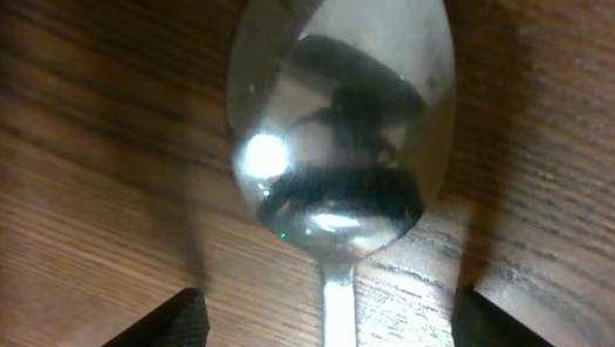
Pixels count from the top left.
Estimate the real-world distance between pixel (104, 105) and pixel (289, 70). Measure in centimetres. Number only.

4.9

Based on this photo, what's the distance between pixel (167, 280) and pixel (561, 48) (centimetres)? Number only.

11.0

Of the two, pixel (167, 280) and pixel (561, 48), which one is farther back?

pixel (167, 280)

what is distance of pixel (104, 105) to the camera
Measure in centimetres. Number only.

9.1

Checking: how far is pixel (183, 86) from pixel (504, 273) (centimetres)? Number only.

8.8

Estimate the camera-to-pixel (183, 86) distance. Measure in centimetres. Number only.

8.7

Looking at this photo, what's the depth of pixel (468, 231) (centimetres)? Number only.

8.9

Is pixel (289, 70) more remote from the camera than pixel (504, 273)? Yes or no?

No

